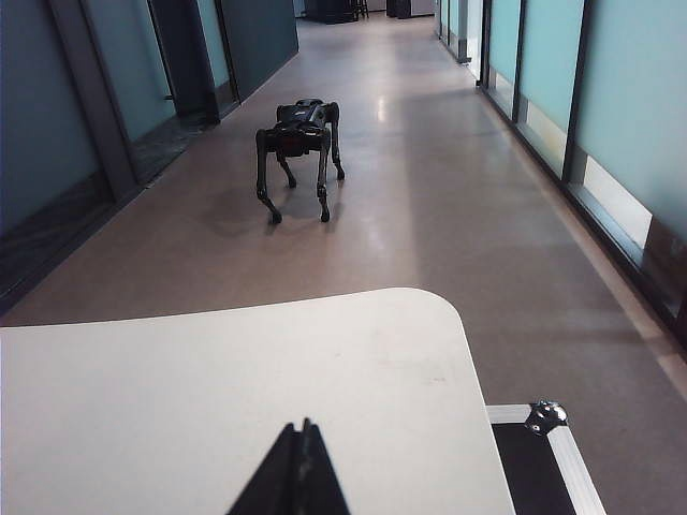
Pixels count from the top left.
Query: Less than 0.6 m from the camera: is that where the white table at (215,377) is?
Result: Yep.
Query: How far does the camera sit from the robot dog at (296,140) (metres)?
Result: Approximately 2.18 m.
Query: Quick one: depth of point (55,179) (metres)?
Result: Approximately 2.27 m.
Query: point (579,348) vs point (122,254), which is further away
Result: Point (122,254).
Query: Which is at less depth: point (421,423) or point (619,332)?
Result: Point (421,423).
Query: Tell me the distance from the viewpoint to point (348,469). (Unit: metres)
Result: Approximately 0.27 m.
Query: dist point (348,469) to the robot dog at (296,140) (metres)?
Result: Approximately 2.02 m.
Query: Quick one: depth of point (267,210) (metres)?
Result: Approximately 2.55 m.
